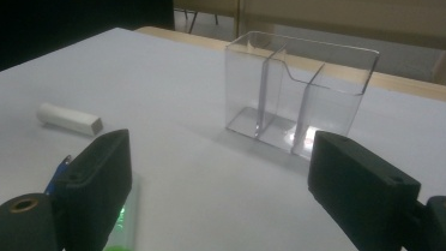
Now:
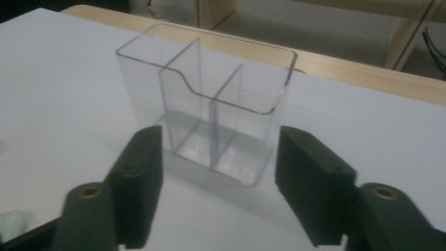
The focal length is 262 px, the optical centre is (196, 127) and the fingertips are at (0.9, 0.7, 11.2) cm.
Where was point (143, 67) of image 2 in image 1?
[248, 60]
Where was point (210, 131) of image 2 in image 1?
[298, 116]
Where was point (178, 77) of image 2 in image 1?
[281, 66]
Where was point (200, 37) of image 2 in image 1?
[289, 43]
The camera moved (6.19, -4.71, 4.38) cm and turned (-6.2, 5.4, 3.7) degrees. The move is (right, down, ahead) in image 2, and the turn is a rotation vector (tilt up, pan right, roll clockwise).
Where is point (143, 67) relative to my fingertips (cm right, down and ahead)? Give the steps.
Match in image 1: (248, 60)
Lens distortion: small
Without the rotation = (248, 60) rotated by (6.2, -5.4, -3.7) degrees = (219, 27)
Parallax in x = 219 − 143 = 76 px
Pixels from centre = 219 − 196 = 23 px
Depth = (focal length × move right − pixels from centre × move ahead) / parallax = (262 × 6.19 − 23 × 4.38) / 76 = (1621.78 − 100.74) / 76 = 1521.04 / 76 = 20.0 cm
Right of the camera = (x − centre x) × depth / focal length = (143 − 196) × 20.0 / 262 = -4.0 cm
Down from the camera = (y − centre y) × depth / focal length = (67 − 127) × 20.0 / 262 = -4.6 cm
From the fingertips = (right, down, depth) − fingertips = (-4.0, -4.6, 20.0) − (0.9, 0.7, 11.2) = (-4.9, -5.3, 8.8) cm
Would the fingertips close on that exact spot? no
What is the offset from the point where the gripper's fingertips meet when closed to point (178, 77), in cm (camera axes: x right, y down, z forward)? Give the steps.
Match in image 1: (281, 66)
Lens distortion: small
Without the rotation = (281, 66) rotated by (6.2, -5.4, -3.7) degrees = (252, 33)
Parallax in x = 252 − 178 = 74 px
Pixels from centre = 252 − 196 = 56 px
Depth = (focal length × move right − pixels from centre × move ahead) / parallax = (262 × 6.19 − 56 × 4.38) / 74 = (1621.78 − 245.28) / 74 = 1376.5 / 74 = 18.6 cm
Right of the camera = (x − centre x) × depth / focal length = (178 − 196) × 18.6 / 262 = -1.3 cm
Down from the camera = (y − centre y) × depth / focal length = (77 − 127) × 18.6 / 262 = -3.5 cm
From the fingertips = (right, down, depth) − fingertips = (-1.3, -3.5, 18.6) − (0.9, 0.7, 11.2) = (-2.2, -4.2, 7.4) cm
Would the fingertips close on that exact spot? no
